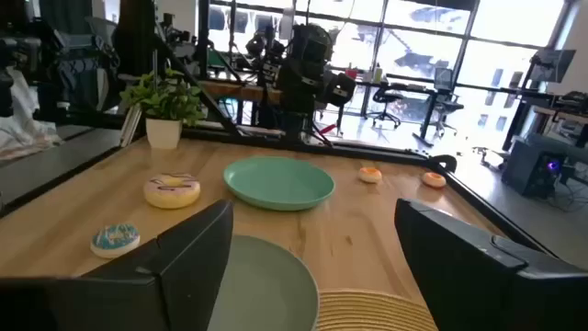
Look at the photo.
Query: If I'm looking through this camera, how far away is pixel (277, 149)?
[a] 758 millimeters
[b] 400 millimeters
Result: a
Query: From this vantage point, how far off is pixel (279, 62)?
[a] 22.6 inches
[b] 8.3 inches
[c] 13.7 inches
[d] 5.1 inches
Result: a
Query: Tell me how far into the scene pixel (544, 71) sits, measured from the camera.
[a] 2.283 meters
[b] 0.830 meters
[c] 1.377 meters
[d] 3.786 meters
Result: d
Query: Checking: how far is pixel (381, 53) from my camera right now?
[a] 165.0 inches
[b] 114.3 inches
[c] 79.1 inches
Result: a
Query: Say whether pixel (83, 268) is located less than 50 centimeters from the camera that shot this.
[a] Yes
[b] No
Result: a
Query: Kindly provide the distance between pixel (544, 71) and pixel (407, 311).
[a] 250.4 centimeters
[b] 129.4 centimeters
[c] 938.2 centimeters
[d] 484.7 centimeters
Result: d
